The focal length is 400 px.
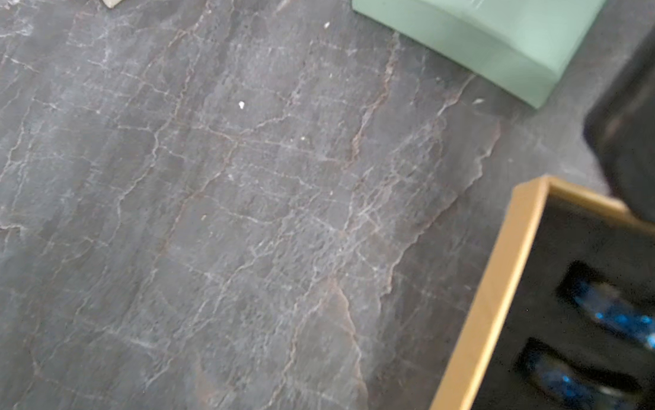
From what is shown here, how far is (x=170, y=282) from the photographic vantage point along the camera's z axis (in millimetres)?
134

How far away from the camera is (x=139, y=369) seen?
125 mm

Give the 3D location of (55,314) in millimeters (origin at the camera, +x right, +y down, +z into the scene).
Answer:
(-93, 35, 132)

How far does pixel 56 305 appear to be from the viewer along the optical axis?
133mm

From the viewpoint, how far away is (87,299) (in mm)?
133

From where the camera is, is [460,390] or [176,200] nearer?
[460,390]

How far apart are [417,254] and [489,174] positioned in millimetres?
37

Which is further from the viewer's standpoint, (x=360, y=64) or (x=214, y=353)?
(x=360, y=64)

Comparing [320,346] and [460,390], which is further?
[320,346]

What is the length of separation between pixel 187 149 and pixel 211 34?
5.0cm

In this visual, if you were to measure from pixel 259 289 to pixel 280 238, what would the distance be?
0.058 ft

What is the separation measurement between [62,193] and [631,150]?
6.64 inches

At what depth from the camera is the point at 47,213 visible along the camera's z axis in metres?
0.145

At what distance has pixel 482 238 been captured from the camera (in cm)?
13.2

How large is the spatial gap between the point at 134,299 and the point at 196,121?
0.065 m

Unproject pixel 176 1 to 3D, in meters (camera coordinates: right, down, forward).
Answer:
(-0.066, -0.082, 0.174)

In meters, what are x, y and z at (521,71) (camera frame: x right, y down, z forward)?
(0.067, -0.043, 0.141)

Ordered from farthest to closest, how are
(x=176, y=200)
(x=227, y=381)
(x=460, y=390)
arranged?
(x=176, y=200) > (x=227, y=381) > (x=460, y=390)

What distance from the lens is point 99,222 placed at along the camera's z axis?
0.142 m

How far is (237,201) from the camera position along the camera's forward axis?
14.2 cm

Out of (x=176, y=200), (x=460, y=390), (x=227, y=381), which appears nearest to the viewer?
(x=460, y=390)

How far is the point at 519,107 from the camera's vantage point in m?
0.148

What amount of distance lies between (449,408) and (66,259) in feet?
0.434
